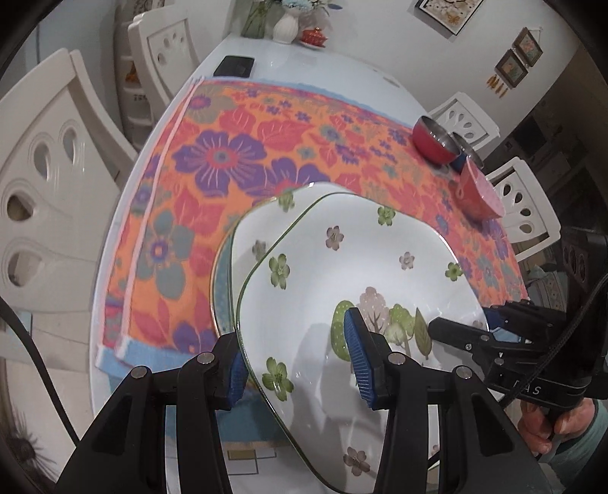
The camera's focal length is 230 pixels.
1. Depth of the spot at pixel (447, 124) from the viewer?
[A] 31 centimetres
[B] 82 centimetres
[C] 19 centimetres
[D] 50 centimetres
B
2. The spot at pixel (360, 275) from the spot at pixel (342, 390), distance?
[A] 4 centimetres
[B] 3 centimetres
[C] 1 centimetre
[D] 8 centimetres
D
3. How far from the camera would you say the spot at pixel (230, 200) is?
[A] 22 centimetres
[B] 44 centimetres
A
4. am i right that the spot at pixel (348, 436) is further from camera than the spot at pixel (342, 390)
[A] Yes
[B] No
B
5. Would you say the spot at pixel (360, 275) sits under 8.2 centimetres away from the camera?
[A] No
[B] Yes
A
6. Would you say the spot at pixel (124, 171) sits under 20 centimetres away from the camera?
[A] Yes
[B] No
B
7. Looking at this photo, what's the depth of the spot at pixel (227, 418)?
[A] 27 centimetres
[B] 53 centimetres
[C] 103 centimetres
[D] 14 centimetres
D
